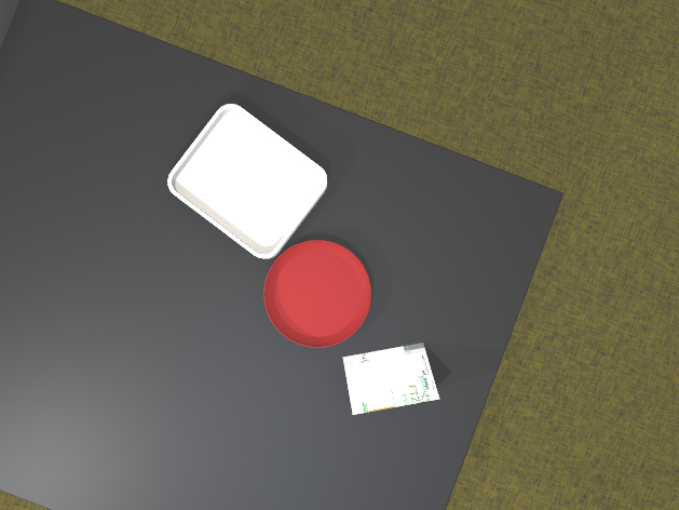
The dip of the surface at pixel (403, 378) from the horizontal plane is 47°.
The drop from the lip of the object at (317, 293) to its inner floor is 0.014 m.
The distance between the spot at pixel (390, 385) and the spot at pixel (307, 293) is 0.187 m.
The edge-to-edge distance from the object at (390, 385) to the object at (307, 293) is 0.030 m.
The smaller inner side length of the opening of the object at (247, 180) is 0.155 m.
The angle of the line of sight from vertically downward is 2°.
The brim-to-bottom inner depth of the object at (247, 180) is 0.024 m.
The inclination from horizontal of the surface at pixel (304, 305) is 0°.
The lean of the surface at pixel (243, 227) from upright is 90°.
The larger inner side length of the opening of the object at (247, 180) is 0.190 m.
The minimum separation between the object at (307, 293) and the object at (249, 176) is 0.006 m.
